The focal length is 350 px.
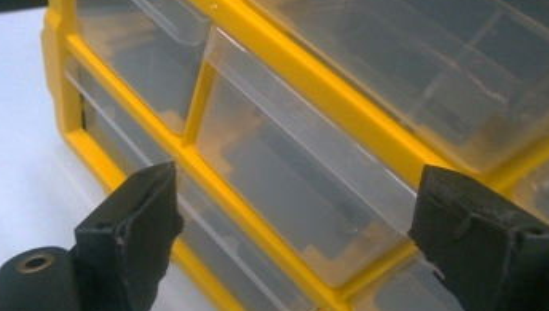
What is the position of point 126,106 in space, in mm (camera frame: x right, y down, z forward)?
(-95, -32, 221)

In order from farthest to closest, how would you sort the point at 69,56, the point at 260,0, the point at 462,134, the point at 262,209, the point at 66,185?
the point at 66,185
the point at 69,56
the point at 262,209
the point at 260,0
the point at 462,134

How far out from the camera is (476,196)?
7.8 centimetres

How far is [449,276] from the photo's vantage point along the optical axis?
80 millimetres

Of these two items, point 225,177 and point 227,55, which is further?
point 225,177

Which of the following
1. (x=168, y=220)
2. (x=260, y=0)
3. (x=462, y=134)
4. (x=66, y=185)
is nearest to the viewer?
(x=168, y=220)

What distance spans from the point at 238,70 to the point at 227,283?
0.540 feet

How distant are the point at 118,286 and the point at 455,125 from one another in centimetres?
10.7

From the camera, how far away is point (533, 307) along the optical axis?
68 millimetres

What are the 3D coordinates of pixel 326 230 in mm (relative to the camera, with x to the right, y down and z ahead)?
(24, 36, 165)

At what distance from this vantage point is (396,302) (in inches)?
6.11

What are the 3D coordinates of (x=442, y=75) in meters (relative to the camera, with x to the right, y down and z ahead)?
(0.054, -0.025, 0.113)

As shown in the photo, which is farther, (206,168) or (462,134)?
(206,168)

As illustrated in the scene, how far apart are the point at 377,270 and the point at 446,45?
9.5 cm

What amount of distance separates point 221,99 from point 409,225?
0.343ft

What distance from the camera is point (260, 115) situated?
0.163 metres

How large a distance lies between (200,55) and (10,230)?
211 millimetres

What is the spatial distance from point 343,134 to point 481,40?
5.0cm

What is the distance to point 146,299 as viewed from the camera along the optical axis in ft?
0.243

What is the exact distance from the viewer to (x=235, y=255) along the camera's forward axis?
0.659 feet

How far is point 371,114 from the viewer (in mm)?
121

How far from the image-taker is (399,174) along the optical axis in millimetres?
123

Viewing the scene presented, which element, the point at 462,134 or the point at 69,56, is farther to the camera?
the point at 69,56
